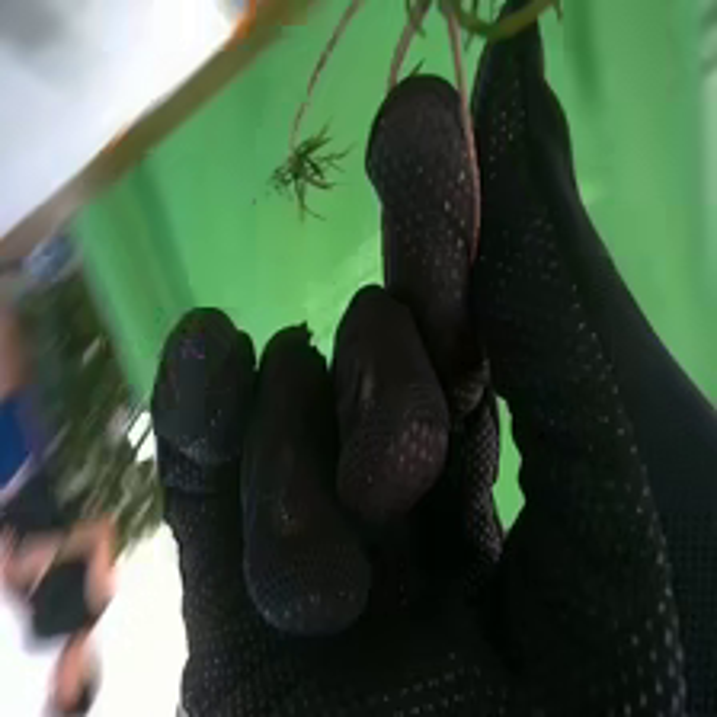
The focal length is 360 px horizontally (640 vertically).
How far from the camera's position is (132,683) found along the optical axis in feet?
8.943

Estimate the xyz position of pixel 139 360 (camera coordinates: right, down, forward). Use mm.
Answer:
(-776, 8, 1251)

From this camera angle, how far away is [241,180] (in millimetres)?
1186

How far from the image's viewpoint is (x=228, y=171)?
1.179 metres

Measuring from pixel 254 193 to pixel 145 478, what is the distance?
6.986 feet

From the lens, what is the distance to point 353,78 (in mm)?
1157

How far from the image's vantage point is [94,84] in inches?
10.56

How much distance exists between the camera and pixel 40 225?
36.8 cm

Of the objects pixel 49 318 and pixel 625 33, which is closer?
pixel 625 33

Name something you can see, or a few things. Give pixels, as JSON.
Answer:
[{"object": "small leafy tuft", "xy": [308, 168]}]

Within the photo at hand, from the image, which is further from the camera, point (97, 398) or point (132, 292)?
point (97, 398)

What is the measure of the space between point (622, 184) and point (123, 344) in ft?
5.488

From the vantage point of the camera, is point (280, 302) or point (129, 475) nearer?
point (280, 302)

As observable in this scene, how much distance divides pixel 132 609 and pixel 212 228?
2.504 metres

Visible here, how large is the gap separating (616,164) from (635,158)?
0.058m

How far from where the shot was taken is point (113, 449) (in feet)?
8.511

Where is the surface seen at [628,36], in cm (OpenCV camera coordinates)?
(78.3, -52.7, 105.1)

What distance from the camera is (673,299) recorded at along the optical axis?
1200 mm
